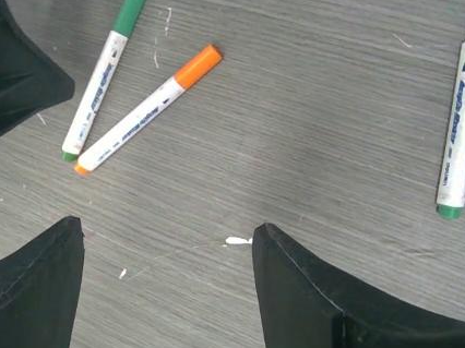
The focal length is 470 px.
| the uncapped green-tipped pen at pixel (463, 117) left-right relation to gripper | right |
| the green-capped pen at pixel (102, 88) offset from the fingertips along pointing direction | 16 centimeters |
| the orange-capped pen at pixel (150, 109) distance (gripper tips) | 16 centimeters |
